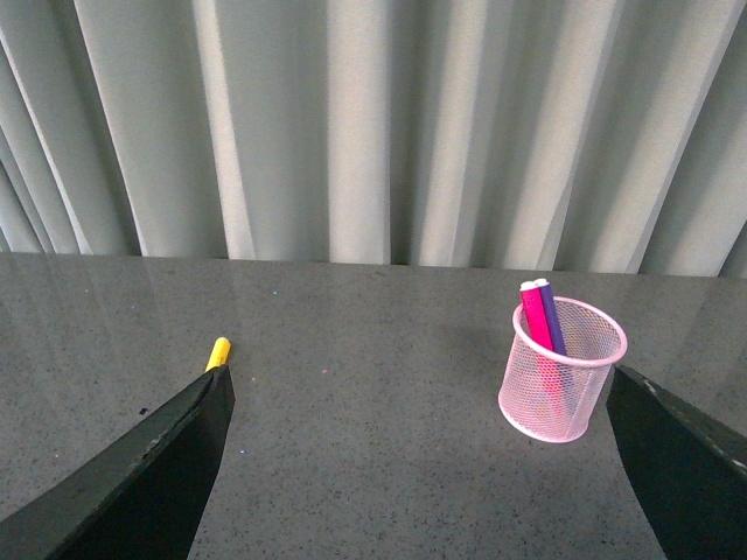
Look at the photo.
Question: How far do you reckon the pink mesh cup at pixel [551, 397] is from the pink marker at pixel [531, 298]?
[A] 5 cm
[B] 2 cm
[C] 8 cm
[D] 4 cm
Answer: C

